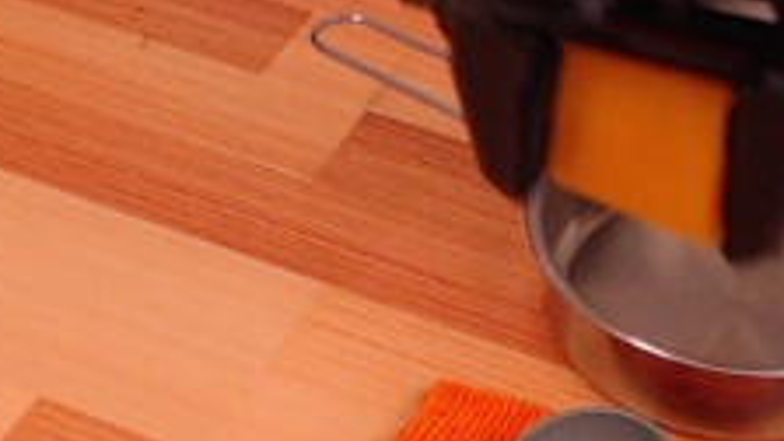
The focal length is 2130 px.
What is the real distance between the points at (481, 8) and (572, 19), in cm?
1.8
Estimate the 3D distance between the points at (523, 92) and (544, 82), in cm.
1.3
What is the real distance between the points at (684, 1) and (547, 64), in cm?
3.8
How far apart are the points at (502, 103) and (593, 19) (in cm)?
2.5
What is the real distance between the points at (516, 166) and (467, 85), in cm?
2.2
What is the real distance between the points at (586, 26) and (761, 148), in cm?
4.0
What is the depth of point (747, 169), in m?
0.392
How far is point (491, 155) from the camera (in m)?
0.421
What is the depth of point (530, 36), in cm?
39.7
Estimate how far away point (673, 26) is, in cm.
38.7
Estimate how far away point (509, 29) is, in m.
0.392
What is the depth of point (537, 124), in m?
0.426
